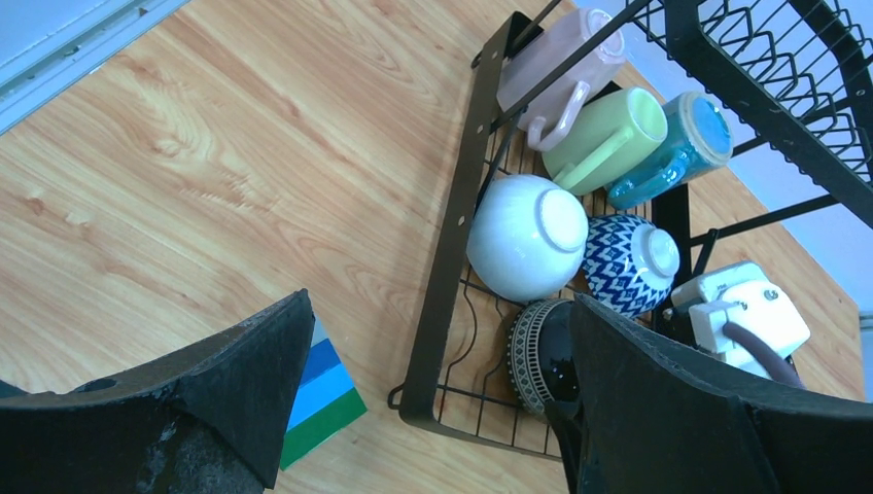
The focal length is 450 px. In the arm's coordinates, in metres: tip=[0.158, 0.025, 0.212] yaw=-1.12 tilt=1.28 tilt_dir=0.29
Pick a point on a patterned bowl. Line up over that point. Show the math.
Patterned bowl: at (537, 349)
Spot straight below the gripper: (300, 360)
Gap right in the picture ≈ 0.172 m
Gap up in the picture ≈ 0.014 m
Picture right, in the arm's axes = (cos(yaw), sin(yaw)) = (cos(-1.12), sin(-1.12)) = (0.436, -0.900)
Picture up, in the arm's axes = (-sin(yaw), cos(yaw)) = (0.900, 0.436)
Move = gap right * picture right + gap up * picture up = 0.172 * (0.436, -0.900) + 0.014 * (0.900, 0.436) = (0.088, -0.149) m
Goal = tip + move = (0.158, 0.025) + (0.088, -0.149) = (0.246, -0.124) m
Length of the move = sqrt(0.088^2 + (-0.149)^2) = 0.173 m
Lined up before moving (within 0.02 m)? 0.173 >= 0.02, so no
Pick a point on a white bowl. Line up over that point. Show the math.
White bowl: at (528, 231)
Spot straight below the gripper: (300, 360)
Gap right in the picture ≈ 0.150 m
Gap up in the picture ≈ 0.104 m
Picture right, in the arm's axes = (cos(yaw), sin(yaw)) = (cos(-1.12), sin(-1.12)) = (0.436, -0.900)
Picture up, in the arm's axes = (-sin(yaw), cos(yaw)) = (0.900, 0.436)
Move = gap right * picture right + gap up * picture up = 0.150 * (0.436, -0.900) + 0.104 * (0.900, 0.436) = (0.159, -0.090) m
Goal = tip + move = (0.158, 0.025) + (0.159, -0.090) = (0.317, -0.065) m
Length of the move = sqrt(0.159^2 + (-0.090)^2) = 0.183 m
Lined up before moving (within 0.02 m)? 0.183 >= 0.02, so no
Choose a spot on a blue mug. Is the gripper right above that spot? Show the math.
Blue mug: at (692, 153)
Spot straight below the gripper: (300, 360)
Gap right in the picture ≈ 0.314 m
Gap up in the picture ≈ 0.201 m
Picture right, in the arm's axes = (cos(yaw), sin(yaw)) = (cos(-1.12), sin(-1.12)) = (0.436, -0.900)
Picture up, in the arm's axes = (-sin(yaw), cos(yaw)) = (0.900, 0.436)
Move = gap right * picture right + gap up * picture up = 0.314 * (0.436, -0.900) + 0.201 * (0.900, 0.436) = (0.318, -0.195) m
Goal = tip + move = (0.158, 0.025) + (0.318, -0.195) = (0.476, -0.170) m
Length of the move = sqrt(0.318^2 + (-0.195)^2) = 0.373 m
Lined up (within 0.02 m)? 0.373 >= 0.02, so no
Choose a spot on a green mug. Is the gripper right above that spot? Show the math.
Green mug: at (617, 134)
Spot straight below the gripper: (300, 360)
Gap right in the picture ≈ 0.227 m
Gap up in the picture ≈ 0.201 m
Picture right, in the arm's axes = (cos(yaw), sin(yaw)) = (cos(-1.12), sin(-1.12)) = (0.436, -0.900)
Picture up, in the arm's axes = (-sin(yaw), cos(yaw)) = (0.900, 0.436)
Move = gap right * picture right + gap up * picture up = 0.227 * (0.436, -0.900) + 0.201 * (0.900, 0.436) = (0.280, -0.117) m
Goal = tip + move = (0.158, 0.025) + (0.280, -0.117) = (0.438, -0.092) m
Length of the move = sqrt(0.280^2 + (-0.117)^2) = 0.303 m
Lined up (within 0.02 m)? 0.303 >= 0.02, so no
